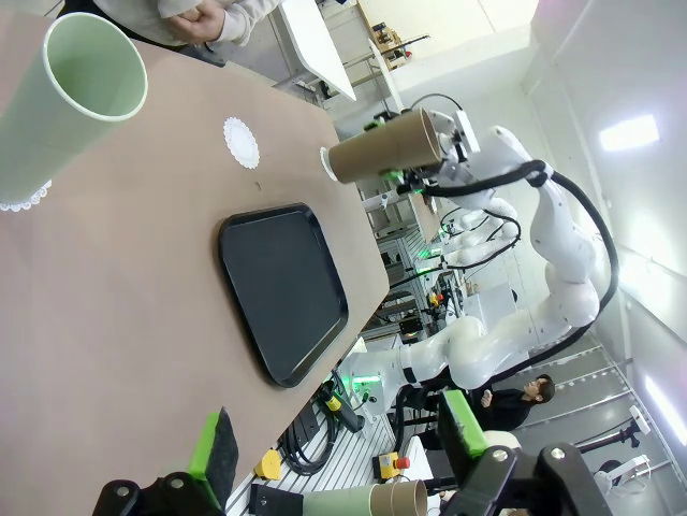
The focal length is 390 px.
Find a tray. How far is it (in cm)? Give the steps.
Location: (283, 292)
Opposite edges: (257, 211), (314, 363)
Size in the image = √((314 − 257)² + (363 − 211)²) = 162 px
Physical size ≈ 26.5 cm
Distance from the camera = focal length × physical size / size in the image = 390 × 26.5 / 162 = 63.8 cm
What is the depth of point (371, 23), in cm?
395.6
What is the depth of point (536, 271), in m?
3.86
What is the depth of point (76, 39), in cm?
19.1
